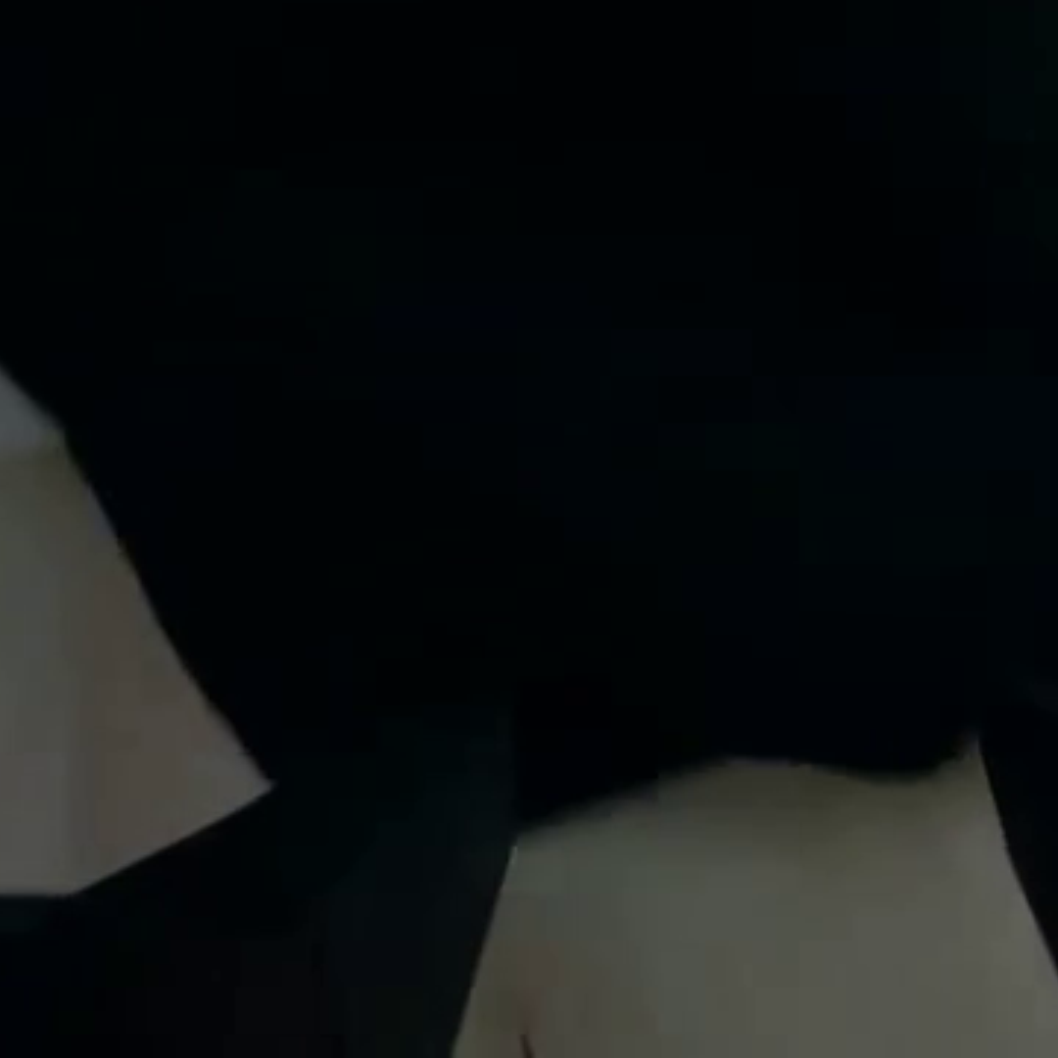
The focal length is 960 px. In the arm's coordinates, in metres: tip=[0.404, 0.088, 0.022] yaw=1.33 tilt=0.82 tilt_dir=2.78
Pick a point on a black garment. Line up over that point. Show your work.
Black garment: at (577, 357)
Going straight down, the gripper lands at: (715, 749)
Gap right in the image ~ -0.022 m
Gap up in the image ~ 0.060 m
Image right, in the arm's axes = (cos(yaw), sin(yaw)) = (cos(1.33), sin(1.33)) = (0.238, 0.971)
Image up, in the arm's axes = (-sin(yaw), cos(yaw)) = (-0.971, 0.238)
Move = gap right * image right + gap up * image up = -0.022 * (0.238, 0.971) + 0.060 * (-0.971, 0.238) = (-0.063, -0.007) m
Target = tip + move = (0.404, 0.088) + (-0.063, -0.007) = (0.341, 0.081) m
Length of the move = sqrt((-0.063)**2 + (-0.007)**2) = 0.063 m
Already lined up (within 0.02 m)? 0.063 >= 0.02, so no
